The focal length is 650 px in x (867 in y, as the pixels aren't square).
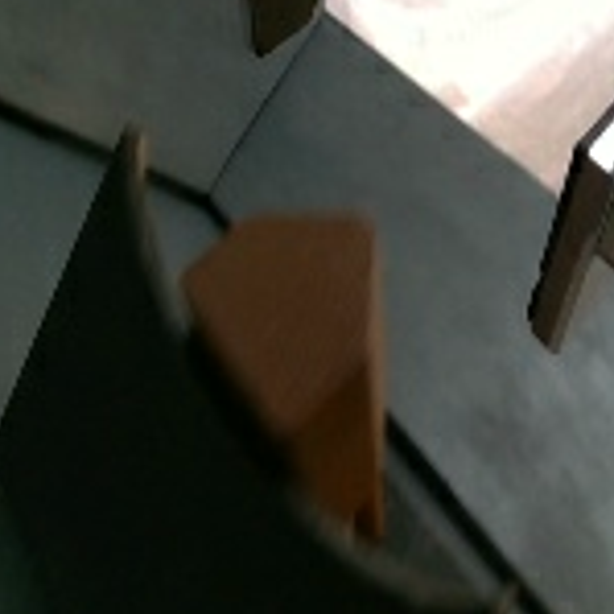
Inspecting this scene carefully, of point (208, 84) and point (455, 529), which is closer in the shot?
point (455, 529)

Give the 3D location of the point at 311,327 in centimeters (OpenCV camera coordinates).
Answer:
(0.1, 0.3, 12.5)

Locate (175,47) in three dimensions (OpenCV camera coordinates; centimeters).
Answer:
(-9.1, -13.5, 45.1)

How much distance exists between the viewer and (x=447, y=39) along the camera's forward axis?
24.58 inches

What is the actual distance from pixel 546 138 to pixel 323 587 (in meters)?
0.51

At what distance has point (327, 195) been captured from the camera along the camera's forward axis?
46.0 centimetres

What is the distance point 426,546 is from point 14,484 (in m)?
0.12

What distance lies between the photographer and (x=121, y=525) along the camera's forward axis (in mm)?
144

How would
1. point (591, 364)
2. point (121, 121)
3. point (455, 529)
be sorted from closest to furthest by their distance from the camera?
point (455, 529)
point (591, 364)
point (121, 121)

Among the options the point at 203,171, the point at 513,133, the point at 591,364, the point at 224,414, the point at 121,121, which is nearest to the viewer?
the point at 224,414

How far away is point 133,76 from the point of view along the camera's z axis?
0.42 m

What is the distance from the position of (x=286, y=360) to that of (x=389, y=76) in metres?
0.44

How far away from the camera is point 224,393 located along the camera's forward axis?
0.13m

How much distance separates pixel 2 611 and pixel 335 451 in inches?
3.09

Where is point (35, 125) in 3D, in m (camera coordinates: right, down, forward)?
(-0.151, -0.076, 0.370)

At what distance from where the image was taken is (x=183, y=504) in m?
0.13

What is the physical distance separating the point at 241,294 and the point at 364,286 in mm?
25

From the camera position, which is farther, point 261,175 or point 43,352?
point 261,175

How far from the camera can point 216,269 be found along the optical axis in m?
0.14

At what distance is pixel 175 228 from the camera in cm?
40.3

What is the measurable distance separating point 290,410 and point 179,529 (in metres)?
0.03

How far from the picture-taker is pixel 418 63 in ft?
2.08
